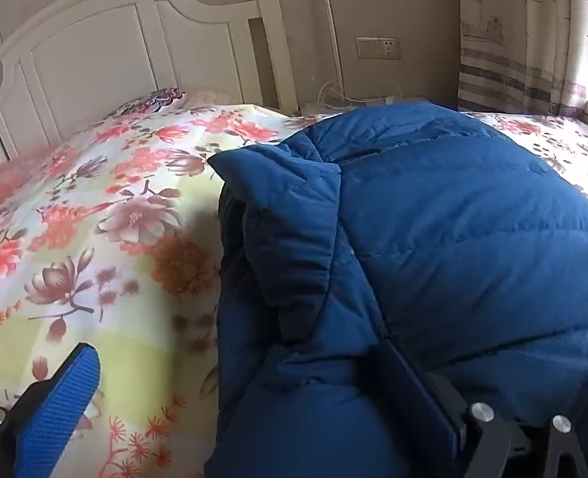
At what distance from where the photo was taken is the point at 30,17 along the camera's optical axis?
859mm

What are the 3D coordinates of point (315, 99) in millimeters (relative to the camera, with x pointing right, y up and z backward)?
(94, 523, -1188)

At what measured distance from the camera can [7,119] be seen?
1.077 meters

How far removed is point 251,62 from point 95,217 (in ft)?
3.328

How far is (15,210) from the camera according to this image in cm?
30.5

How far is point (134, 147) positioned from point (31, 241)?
18.9cm

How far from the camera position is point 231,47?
1041 millimetres

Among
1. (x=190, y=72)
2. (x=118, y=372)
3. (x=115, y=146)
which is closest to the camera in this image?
(x=118, y=372)

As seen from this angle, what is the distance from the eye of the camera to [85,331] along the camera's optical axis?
18.2 centimetres

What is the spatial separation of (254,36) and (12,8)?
1.141 m

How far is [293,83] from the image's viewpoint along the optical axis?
3.706 ft

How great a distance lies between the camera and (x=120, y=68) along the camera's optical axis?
3.411 feet

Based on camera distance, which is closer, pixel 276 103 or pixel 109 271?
pixel 109 271

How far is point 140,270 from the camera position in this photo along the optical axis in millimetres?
230

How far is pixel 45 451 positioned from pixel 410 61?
1389 millimetres

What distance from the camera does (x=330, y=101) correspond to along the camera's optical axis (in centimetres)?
116.5

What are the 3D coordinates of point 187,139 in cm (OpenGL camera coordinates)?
(-13.9, 13.6, -41.8)

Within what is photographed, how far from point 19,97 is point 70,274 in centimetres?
148.6

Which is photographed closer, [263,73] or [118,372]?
[118,372]

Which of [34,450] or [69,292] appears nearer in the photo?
[34,450]

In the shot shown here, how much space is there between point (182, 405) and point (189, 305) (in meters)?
0.078

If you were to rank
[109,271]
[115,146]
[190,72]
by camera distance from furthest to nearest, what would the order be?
[190,72]
[115,146]
[109,271]

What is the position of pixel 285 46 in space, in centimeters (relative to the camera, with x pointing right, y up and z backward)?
(-0.3, 67.7, -104.3)
